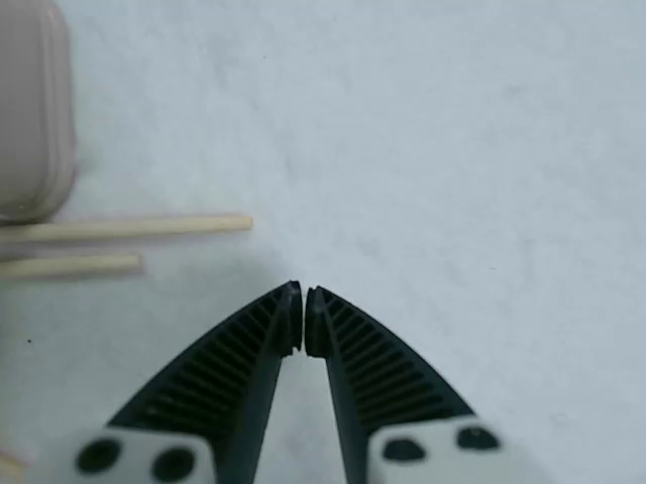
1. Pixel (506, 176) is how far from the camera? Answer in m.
Approximately 0.153 metres.
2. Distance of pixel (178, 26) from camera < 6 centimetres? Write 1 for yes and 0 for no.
0
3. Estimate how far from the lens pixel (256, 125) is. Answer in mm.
Approximately 150 millimetres.
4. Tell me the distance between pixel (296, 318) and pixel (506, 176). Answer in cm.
Approximately 8.5 centimetres.
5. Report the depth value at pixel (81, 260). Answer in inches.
Approximately 6.0 inches.
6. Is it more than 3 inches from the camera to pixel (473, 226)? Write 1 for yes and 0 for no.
1
